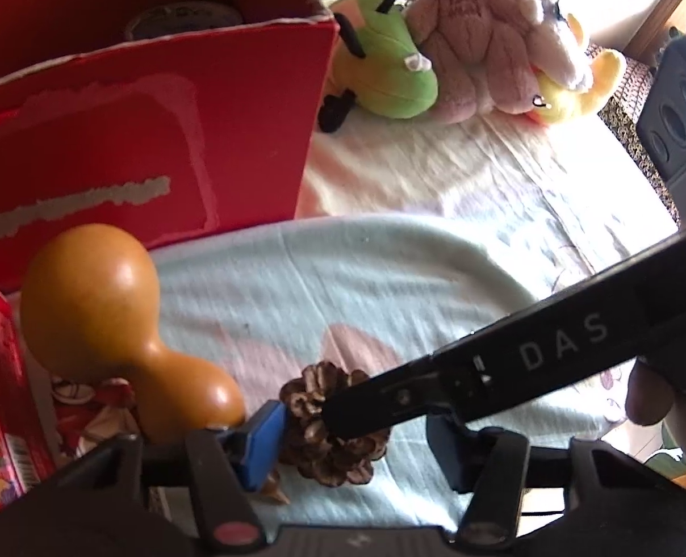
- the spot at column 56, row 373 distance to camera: 12.3 cm
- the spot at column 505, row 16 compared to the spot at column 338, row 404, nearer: the spot at column 338, row 404
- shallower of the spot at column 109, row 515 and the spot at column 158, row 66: the spot at column 109, row 515
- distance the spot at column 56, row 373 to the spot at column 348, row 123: 25.2 cm
